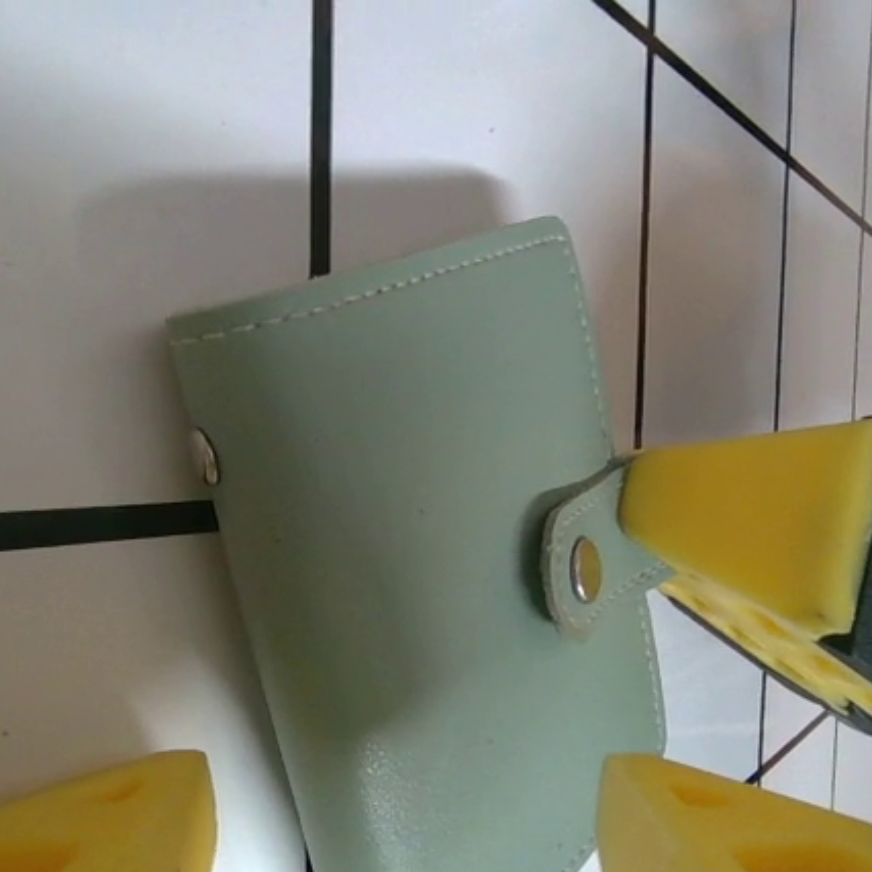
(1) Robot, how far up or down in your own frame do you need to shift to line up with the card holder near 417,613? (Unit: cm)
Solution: Move 1.2 cm up.
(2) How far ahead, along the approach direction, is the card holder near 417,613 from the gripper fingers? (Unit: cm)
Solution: 1.8 cm in the pointing direction.
